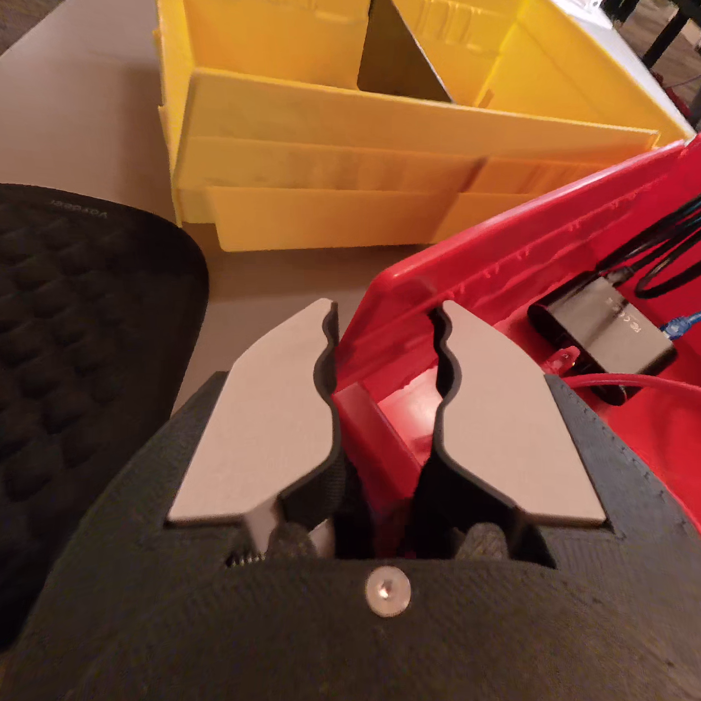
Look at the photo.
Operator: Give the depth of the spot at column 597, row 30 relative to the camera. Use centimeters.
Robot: 65.0 cm or so.
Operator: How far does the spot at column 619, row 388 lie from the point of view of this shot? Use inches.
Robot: The camera is 8.1 in from the spot at column 619, row 388.
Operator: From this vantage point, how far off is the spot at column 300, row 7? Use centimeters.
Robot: Maybe 27.3 cm.
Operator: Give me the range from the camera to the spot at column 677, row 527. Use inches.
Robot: Roughly 2.3 in from the viewpoint.
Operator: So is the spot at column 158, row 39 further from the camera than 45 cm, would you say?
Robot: No.
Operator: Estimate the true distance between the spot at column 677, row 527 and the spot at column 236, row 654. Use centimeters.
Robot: Estimated: 6.7 cm.
